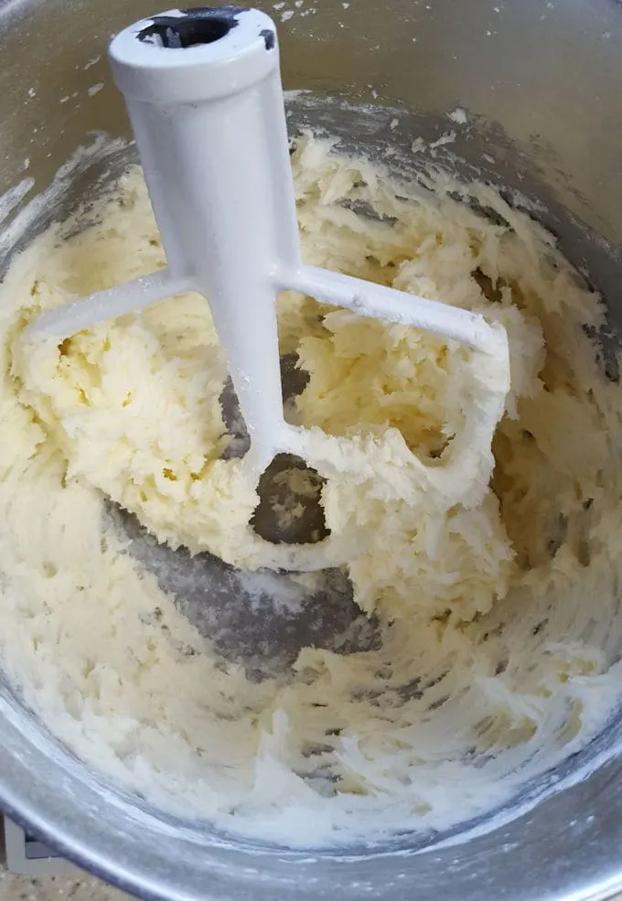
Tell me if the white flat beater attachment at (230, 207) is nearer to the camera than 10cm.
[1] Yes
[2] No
2
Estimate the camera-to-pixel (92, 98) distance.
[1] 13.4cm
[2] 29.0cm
2
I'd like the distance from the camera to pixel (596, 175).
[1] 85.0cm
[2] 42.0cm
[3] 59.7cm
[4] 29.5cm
4
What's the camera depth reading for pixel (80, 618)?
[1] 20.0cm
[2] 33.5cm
2
